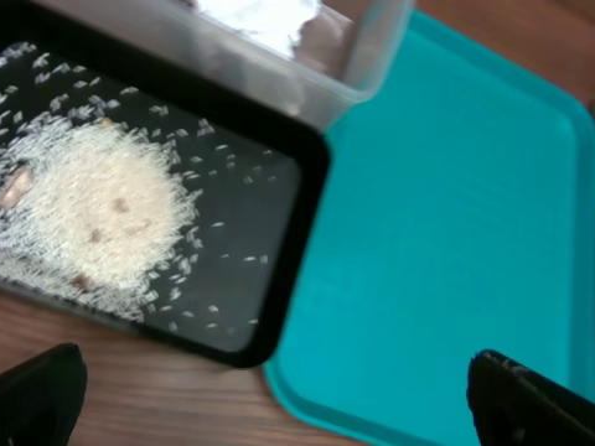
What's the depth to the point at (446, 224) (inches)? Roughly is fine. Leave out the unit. 15
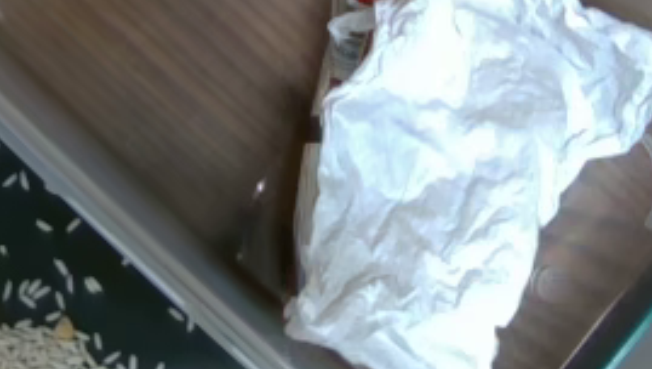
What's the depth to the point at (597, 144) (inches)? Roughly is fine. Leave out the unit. 12
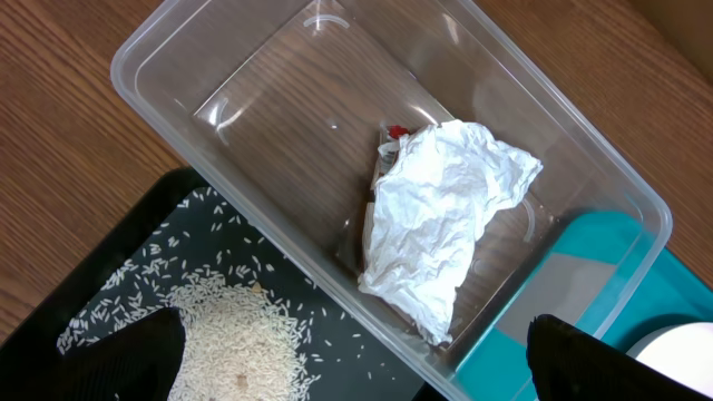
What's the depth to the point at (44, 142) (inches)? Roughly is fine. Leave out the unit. 11
